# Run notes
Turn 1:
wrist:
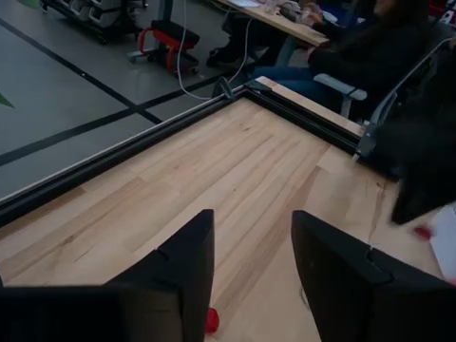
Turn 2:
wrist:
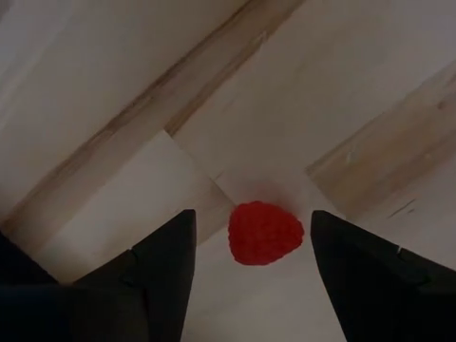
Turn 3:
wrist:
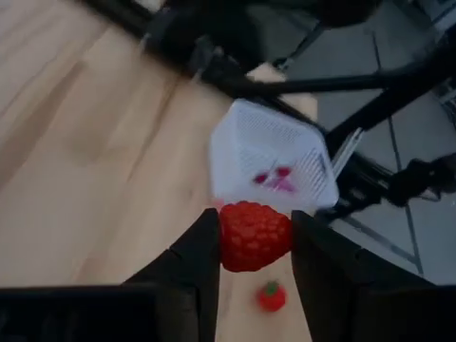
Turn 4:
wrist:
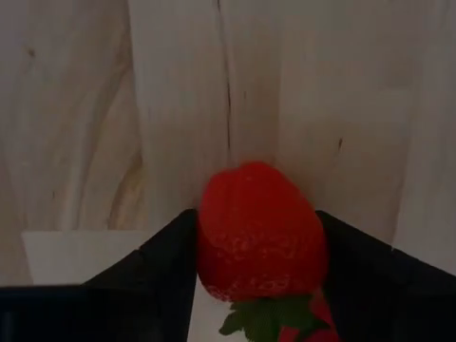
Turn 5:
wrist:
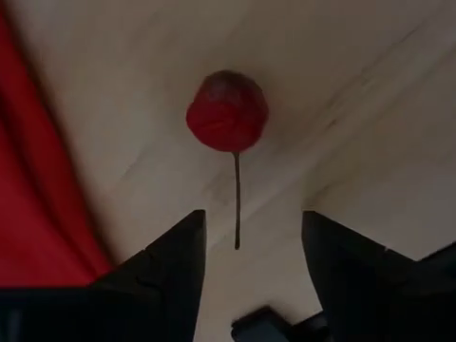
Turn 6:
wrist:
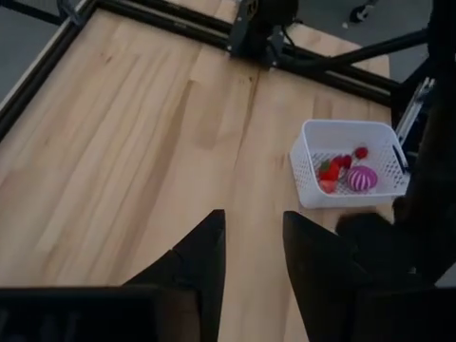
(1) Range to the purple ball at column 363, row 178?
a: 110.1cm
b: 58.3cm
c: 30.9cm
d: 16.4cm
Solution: b
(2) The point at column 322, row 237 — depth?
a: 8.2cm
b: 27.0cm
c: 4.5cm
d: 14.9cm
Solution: a
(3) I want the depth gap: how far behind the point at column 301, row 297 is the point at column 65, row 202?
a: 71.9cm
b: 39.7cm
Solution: b
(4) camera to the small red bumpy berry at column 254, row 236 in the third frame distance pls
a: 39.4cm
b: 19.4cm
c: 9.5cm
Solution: c
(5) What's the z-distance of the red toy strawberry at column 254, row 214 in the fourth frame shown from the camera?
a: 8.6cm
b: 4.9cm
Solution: a
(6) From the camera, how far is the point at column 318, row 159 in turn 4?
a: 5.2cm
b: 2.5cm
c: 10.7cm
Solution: c
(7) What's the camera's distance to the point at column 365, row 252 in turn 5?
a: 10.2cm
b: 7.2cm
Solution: b
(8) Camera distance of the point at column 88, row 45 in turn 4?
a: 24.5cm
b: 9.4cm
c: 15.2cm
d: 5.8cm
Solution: b
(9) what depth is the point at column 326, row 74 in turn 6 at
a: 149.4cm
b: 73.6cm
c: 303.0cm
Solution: b
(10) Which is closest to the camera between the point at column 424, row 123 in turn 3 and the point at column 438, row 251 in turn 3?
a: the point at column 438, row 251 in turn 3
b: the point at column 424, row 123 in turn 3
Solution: a
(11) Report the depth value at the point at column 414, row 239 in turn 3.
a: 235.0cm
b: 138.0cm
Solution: a
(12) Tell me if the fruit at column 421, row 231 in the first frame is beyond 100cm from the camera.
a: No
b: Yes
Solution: a
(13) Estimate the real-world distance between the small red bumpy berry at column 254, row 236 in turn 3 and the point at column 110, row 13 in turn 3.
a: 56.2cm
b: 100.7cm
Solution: a
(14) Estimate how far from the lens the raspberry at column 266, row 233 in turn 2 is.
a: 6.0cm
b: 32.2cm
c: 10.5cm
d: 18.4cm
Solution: c
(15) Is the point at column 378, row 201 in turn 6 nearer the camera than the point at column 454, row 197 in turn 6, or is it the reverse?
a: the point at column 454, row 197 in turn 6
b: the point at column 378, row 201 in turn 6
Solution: a
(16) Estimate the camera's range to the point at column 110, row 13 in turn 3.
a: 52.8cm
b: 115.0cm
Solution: a
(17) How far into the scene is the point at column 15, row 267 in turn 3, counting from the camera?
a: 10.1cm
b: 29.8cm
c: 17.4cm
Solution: b
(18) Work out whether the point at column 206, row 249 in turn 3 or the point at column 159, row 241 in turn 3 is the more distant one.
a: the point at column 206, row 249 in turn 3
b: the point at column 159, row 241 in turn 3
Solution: b
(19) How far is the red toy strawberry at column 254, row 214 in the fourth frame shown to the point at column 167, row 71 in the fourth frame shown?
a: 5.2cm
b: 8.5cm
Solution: a
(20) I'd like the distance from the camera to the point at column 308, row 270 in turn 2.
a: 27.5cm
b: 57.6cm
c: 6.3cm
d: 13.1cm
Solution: d
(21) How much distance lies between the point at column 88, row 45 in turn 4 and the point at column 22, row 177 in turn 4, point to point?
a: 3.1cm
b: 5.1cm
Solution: b
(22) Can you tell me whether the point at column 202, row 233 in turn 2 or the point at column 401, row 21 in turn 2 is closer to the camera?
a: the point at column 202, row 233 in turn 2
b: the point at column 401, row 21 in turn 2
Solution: b
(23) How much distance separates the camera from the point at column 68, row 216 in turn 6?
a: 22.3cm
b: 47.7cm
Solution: b
